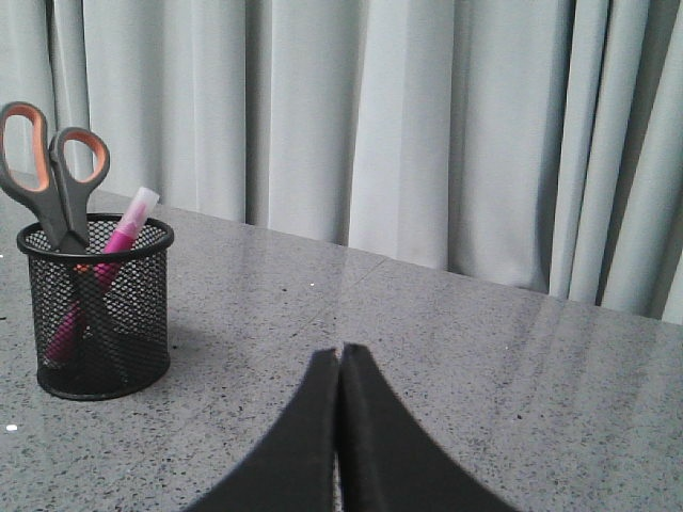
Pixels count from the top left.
Between the spot at (488, 438) and the spot at (487, 152), the one that lies farther from the camera is the spot at (487, 152).
Comparing the spot at (650, 431) and the spot at (339, 139), the smaller distance from the camera belongs to the spot at (650, 431).
The spot at (275, 74) and the spot at (488, 438) are 48.6 cm apart.
Going straight from the spot at (486, 66) to the spot at (163, 28) covers 44.8 cm.
